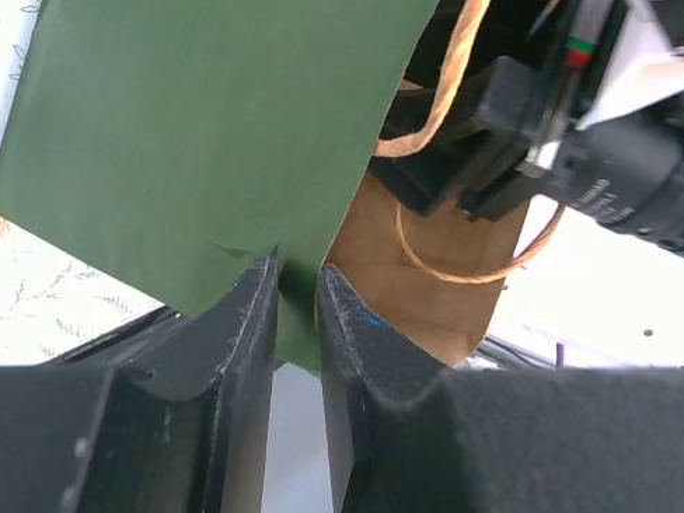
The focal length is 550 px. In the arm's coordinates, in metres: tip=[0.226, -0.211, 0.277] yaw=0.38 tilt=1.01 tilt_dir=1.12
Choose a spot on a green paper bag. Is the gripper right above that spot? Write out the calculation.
Green paper bag: at (234, 11)
Spot straight below the gripper: (293, 271)
Gap right in the image: about 0.034 m, ignoring height (the point only appears left of the landing spot because of the viewpoint)
Gap up in the image: about 0.071 m
Image right, in the arm's axes = (cos(yaw), sin(yaw)) = (cos(0.38), sin(0.38)) = (0.929, 0.371)
Image up, in the arm's axes = (-sin(yaw), cos(yaw)) = (-0.371, 0.929)
Move = gap right * image right + gap up * image up = 0.034 * (0.929, 0.371) + 0.071 * (-0.371, 0.929) = (0.005, 0.079) m
New position = tip + move = (0.226, -0.211) + (0.005, 0.079) = (0.231, -0.132) m
Distance to move = sqrt(0.005^2 + 0.079^2) = 0.079 m
Lined up (within 0.02 m)? 0.079 >= 0.02, so no
